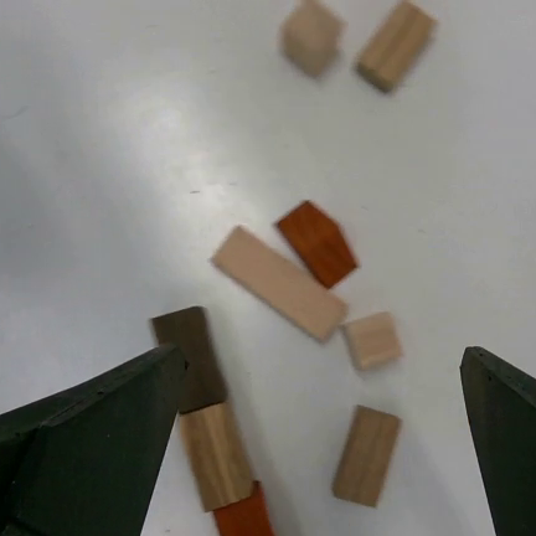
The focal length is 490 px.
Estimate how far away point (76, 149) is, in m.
0.314
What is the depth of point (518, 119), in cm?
35.8
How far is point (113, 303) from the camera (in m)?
0.312
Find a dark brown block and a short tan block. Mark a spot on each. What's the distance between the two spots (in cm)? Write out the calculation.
Dark brown block: at (184, 328), depth ≈ 29.0 cm
Short tan block: at (211, 437), depth ≈ 28.9 cm
Offset across the image ≈ 6.7 cm
Depth offset = 29.0 − 28.9 = 0.1 cm
Total distance = √(offset across the image² + depth offset²) = √(6.7² + 0.1²) = 6.7 cm
